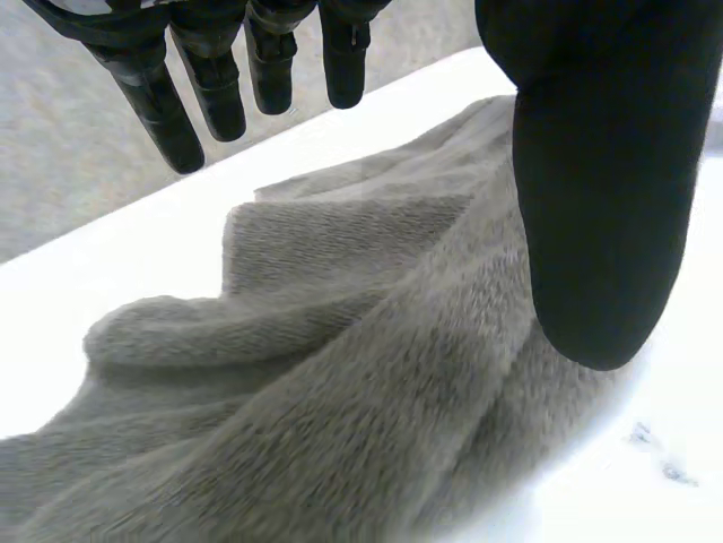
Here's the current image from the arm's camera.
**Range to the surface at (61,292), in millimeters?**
445 mm

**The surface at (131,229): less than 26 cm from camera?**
no

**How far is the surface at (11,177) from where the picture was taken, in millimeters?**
548 mm

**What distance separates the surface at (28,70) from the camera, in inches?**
20.8 in

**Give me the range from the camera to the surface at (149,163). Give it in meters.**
0.635 m

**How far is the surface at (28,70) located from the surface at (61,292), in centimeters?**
29.3 cm

